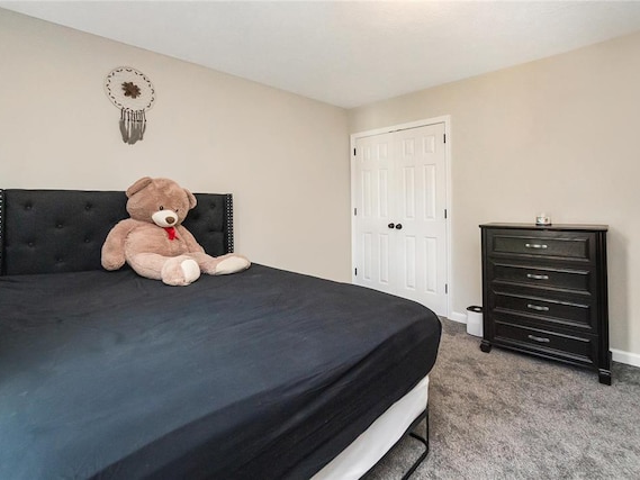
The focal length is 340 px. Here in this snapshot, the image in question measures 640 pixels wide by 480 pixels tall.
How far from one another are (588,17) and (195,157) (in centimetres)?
295

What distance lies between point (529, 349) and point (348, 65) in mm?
2637

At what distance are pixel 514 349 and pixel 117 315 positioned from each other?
8.40 ft

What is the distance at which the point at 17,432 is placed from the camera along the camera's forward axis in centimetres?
69

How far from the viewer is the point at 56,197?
7.15 ft

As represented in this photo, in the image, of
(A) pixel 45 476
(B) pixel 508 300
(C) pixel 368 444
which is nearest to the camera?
(A) pixel 45 476

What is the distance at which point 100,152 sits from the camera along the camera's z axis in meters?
2.40

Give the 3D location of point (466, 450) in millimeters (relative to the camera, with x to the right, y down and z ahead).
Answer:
(678, 971, 1521)

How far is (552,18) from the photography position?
6.79 feet

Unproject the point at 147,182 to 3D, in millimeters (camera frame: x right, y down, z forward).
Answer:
(-1164, -391, 2335)

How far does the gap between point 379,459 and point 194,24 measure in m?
2.64

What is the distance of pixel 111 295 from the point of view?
172 cm

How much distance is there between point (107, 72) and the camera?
2413 mm

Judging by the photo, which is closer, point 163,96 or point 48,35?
point 48,35

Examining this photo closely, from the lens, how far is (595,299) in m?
2.09

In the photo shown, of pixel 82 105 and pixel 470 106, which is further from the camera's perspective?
pixel 470 106

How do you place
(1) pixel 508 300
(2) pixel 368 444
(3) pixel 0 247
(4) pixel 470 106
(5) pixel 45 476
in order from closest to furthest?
(5) pixel 45 476, (2) pixel 368 444, (3) pixel 0 247, (1) pixel 508 300, (4) pixel 470 106

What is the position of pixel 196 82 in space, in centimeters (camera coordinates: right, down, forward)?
(-102, -131, 284)

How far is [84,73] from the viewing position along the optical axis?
2329mm

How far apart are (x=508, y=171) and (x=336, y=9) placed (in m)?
1.93

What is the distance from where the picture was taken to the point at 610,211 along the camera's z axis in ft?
7.74

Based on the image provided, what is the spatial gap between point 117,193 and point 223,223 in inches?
31.5

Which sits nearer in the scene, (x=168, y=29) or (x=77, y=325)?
(x=77, y=325)
